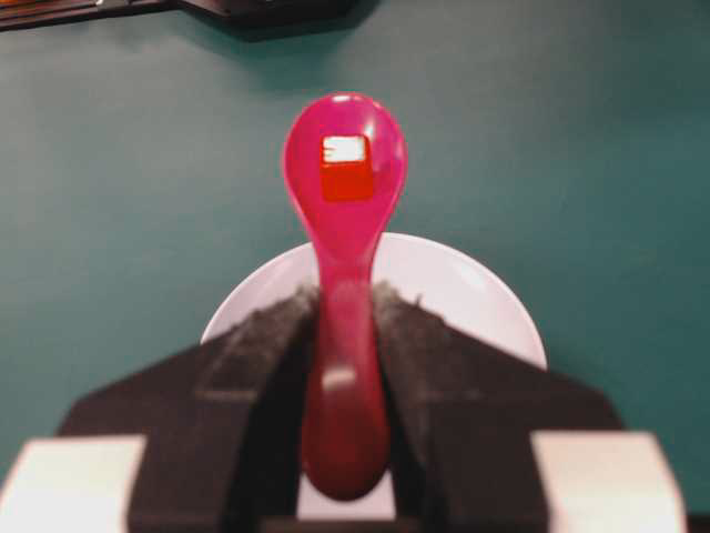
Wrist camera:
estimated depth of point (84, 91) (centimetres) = 57.4
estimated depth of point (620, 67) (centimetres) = 54.3
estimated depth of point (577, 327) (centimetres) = 39.6
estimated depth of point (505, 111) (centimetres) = 51.9
